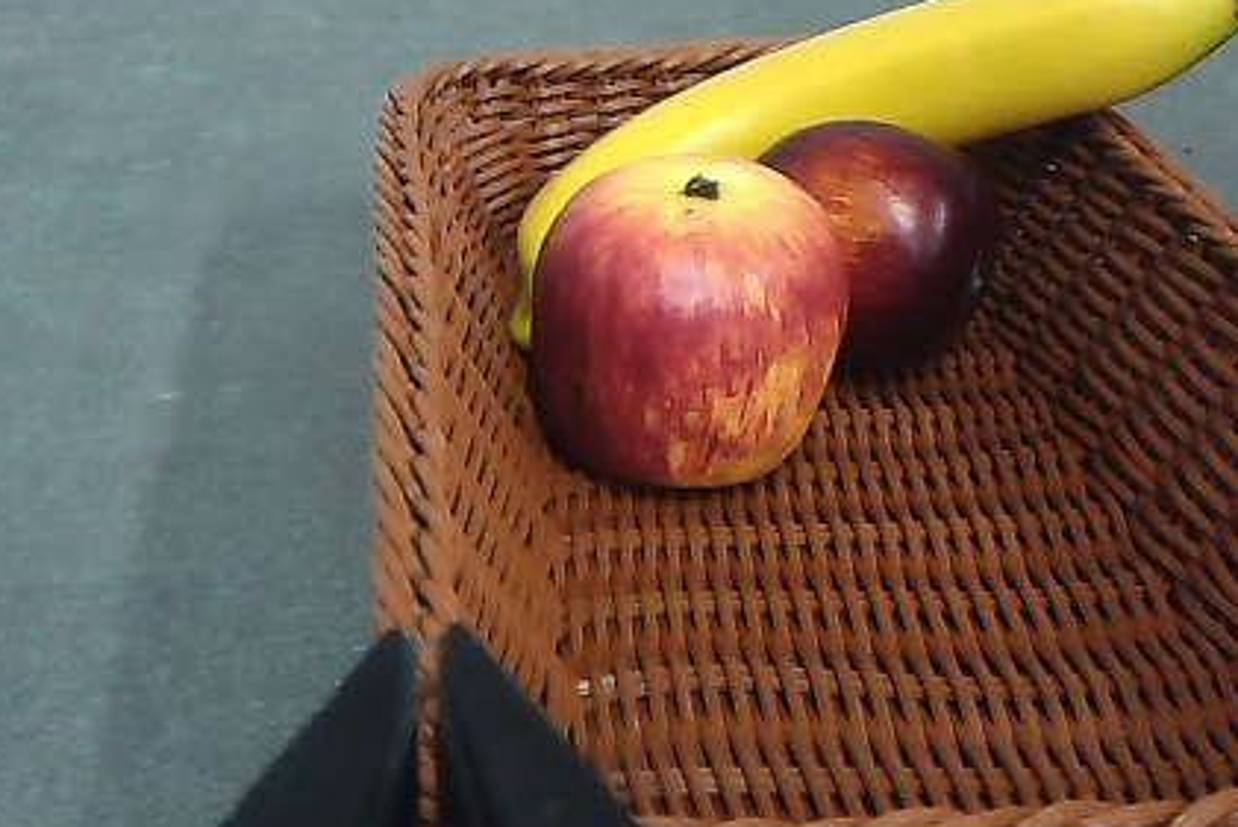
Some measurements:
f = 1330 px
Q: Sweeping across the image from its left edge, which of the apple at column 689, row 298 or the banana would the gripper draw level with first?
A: the apple
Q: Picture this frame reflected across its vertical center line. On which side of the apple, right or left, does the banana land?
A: left
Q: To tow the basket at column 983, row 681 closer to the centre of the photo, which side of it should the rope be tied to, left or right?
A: left
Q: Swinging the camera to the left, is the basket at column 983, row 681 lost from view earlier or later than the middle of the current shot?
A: earlier
